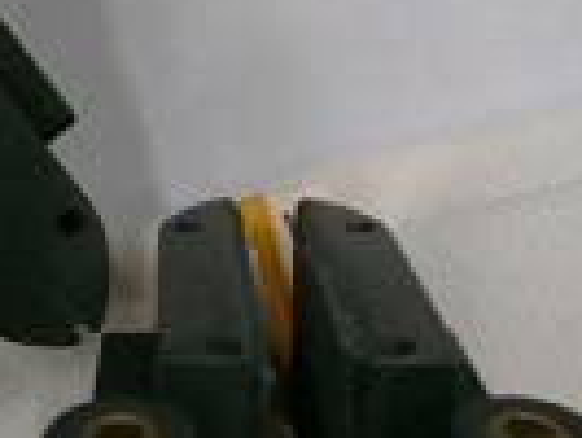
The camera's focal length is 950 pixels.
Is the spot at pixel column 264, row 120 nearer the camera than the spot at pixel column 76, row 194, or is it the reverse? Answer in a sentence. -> When the spot at pixel column 264, row 120 and the spot at pixel column 76, row 194 are compared by distance to the camera, the closer is the spot at pixel column 76, row 194.
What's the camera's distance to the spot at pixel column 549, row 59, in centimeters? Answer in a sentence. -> Along the camera's viewing axis, the spot at pixel column 549, row 59 is 14 cm out.
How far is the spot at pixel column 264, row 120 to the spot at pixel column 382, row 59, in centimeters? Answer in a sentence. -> The spot at pixel column 264, row 120 and the spot at pixel column 382, row 59 are 2 cm apart.
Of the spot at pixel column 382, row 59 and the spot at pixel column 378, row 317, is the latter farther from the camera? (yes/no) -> no
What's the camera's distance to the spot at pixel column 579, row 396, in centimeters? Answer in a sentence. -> The camera's distance to the spot at pixel column 579, row 396 comes out to 11 cm.
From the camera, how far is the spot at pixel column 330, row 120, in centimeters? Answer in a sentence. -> The camera sees the spot at pixel column 330, row 120 at a depth of 13 cm.
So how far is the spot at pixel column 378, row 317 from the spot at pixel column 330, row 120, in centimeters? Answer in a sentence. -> The spot at pixel column 378, row 317 and the spot at pixel column 330, row 120 sit about 6 cm from each other.
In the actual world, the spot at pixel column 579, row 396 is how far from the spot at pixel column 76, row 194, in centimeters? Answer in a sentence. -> The straight-line distance between the spot at pixel column 579, row 396 and the spot at pixel column 76, row 194 is 6 cm.
